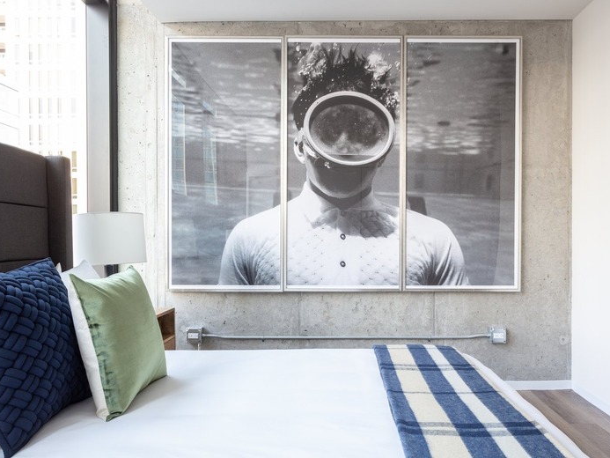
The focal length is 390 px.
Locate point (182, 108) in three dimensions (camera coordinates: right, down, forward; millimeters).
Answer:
(-878, -863, 2814)

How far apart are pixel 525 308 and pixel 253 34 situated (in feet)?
9.19

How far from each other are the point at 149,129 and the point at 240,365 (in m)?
1.99

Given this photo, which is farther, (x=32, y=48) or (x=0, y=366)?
(x=32, y=48)

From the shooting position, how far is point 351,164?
2763 millimetres

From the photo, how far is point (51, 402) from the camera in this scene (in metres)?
1.10

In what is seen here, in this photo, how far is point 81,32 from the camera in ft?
8.95

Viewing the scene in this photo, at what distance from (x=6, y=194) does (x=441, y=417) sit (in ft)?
5.80

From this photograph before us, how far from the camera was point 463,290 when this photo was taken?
9.15 feet

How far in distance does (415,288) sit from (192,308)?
63.7 inches

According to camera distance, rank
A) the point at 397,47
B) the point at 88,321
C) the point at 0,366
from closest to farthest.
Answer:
the point at 0,366 → the point at 88,321 → the point at 397,47

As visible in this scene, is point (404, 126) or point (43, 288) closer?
point (43, 288)

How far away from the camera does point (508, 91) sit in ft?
9.10

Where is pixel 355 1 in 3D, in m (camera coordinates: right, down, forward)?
(0.33, -1.50, 2.57)

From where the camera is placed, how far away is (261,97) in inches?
110

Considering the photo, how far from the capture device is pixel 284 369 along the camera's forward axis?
1588 millimetres

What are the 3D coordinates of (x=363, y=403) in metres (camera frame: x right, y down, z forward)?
(0.19, 0.57, 1.27)

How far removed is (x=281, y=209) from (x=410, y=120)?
1124 mm

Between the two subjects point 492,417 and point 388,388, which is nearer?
point 492,417

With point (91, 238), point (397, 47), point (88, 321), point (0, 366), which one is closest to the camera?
point (0, 366)

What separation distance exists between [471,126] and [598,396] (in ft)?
6.55

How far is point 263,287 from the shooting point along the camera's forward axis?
280cm

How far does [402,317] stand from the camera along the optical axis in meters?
2.82
